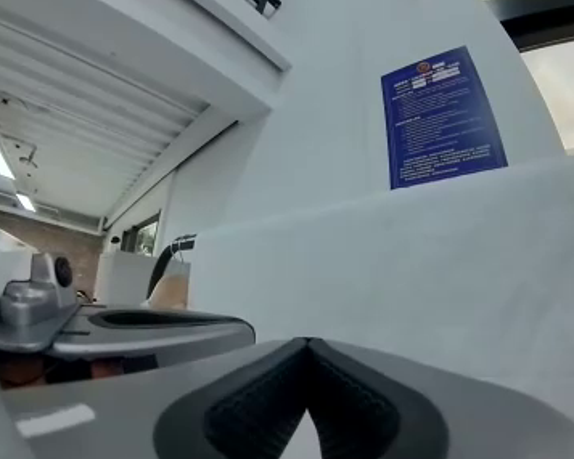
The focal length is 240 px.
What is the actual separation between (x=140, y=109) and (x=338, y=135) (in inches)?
62.48

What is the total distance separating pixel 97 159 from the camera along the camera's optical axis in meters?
2.323

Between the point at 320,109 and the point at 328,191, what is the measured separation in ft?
1.232

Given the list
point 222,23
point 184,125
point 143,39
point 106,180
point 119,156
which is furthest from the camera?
point 106,180

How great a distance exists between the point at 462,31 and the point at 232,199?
1195 millimetres

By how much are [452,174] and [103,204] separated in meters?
5.083

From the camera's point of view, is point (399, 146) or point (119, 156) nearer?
point (399, 146)

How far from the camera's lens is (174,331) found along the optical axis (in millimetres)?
115

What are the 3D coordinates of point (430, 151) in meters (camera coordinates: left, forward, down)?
(-0.367, 0.545, -0.203)

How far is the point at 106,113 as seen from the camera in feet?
5.193

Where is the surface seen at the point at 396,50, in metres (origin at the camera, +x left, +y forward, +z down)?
(-0.372, 0.684, -0.640)

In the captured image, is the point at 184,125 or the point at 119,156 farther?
the point at 119,156

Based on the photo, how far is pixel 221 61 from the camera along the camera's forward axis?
0.969 meters

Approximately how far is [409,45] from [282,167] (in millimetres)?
672

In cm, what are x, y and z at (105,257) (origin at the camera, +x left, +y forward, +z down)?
(94.1, 112.7, 14.8)

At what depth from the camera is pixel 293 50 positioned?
1.186 meters

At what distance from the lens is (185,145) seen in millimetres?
1805

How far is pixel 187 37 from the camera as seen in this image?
2.790 feet

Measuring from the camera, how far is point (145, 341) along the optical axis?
0.336 ft

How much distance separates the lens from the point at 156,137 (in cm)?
193.7

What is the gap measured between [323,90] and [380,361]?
1.052 m

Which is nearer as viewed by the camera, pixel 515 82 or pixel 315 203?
pixel 515 82

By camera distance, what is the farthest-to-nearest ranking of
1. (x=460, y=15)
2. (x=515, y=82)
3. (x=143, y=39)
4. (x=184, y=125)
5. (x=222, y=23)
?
(x=184, y=125)
(x=222, y=23)
(x=143, y=39)
(x=460, y=15)
(x=515, y=82)
